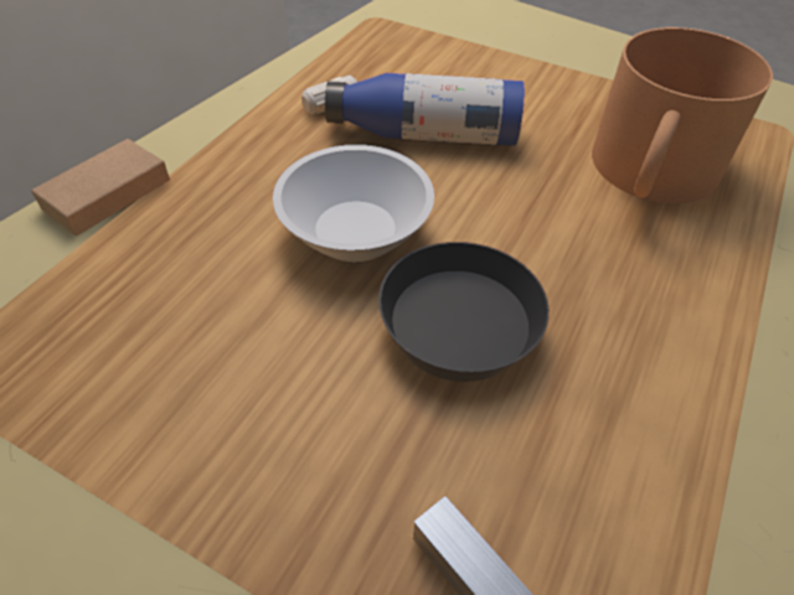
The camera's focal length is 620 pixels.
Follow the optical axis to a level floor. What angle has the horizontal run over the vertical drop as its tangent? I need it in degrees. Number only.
41
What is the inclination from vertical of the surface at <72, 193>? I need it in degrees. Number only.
90
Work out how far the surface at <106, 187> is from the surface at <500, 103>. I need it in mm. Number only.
269
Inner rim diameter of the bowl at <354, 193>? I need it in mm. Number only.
88
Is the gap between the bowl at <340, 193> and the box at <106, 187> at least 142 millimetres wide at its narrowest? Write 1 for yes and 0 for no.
0
